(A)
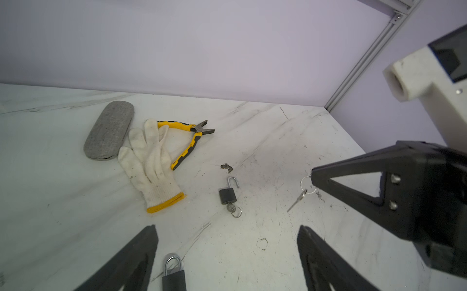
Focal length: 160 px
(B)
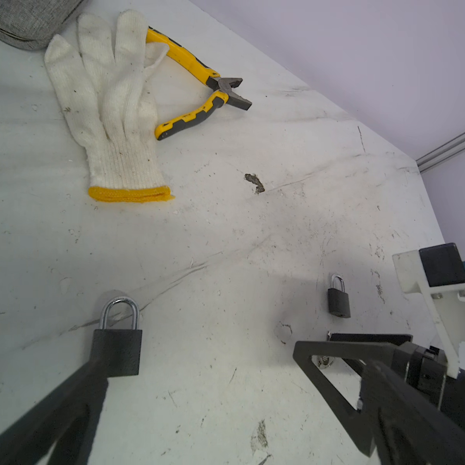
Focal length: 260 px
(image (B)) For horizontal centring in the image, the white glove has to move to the right.
